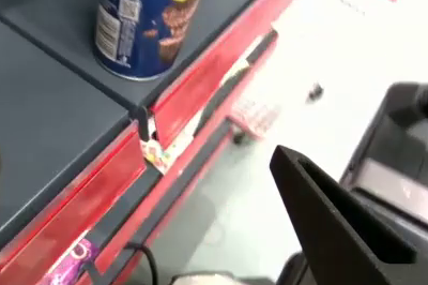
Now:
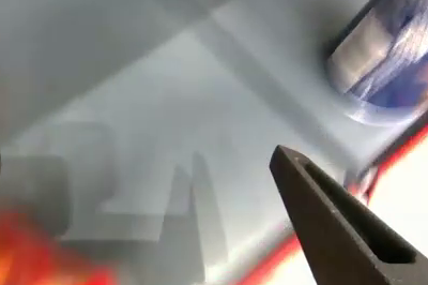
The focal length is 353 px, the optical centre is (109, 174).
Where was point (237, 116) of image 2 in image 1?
[34, 86]
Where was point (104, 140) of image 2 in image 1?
out of view
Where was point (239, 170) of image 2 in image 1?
[38, 127]
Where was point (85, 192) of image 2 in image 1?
out of view
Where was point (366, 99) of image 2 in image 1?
[133, 57]
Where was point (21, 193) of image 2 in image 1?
out of view
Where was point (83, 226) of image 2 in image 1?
out of view
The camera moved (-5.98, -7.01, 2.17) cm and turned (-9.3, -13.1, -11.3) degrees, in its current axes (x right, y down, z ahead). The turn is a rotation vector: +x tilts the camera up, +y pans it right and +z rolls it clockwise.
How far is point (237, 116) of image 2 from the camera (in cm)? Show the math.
Match in image 1: (34, 86)
Lens distortion: small
Corrected for the turn = (34, 86) rotated by (9.3, 13.1, 11.3) degrees = (139, 18)
Disparity in x = 139 - 237 = -98 px
Pixels from centre = 139 - 109 = 30 px
Depth = (focal length · move right - pixels from centre · move ahead) / disparity = (353 · (-5.98) - 30 · 2.17) / (-98) = (-2110.94 - 65.1) / (-98) = -2176.04 / (-98) = 22.2 cm
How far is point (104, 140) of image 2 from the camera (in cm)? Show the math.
Match in image 1: out of view, so can't triangulate
Estimated depth ≈ 21.6 cm
